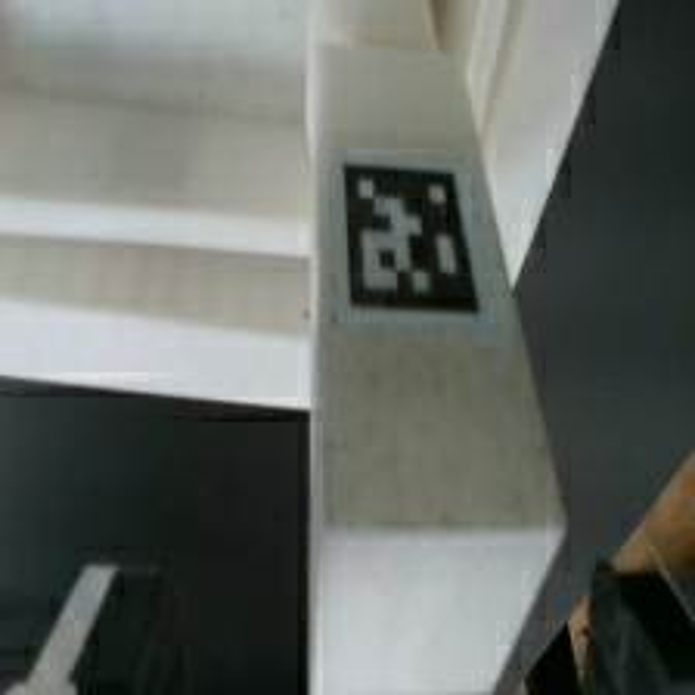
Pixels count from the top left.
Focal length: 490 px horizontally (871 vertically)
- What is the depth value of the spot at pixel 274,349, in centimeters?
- The spot at pixel 274,349 sits about 15.5 centimeters away.
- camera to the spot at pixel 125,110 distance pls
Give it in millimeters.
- 140 millimeters, roughly.
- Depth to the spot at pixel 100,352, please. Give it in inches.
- Roughly 5.9 inches from the viewpoint.
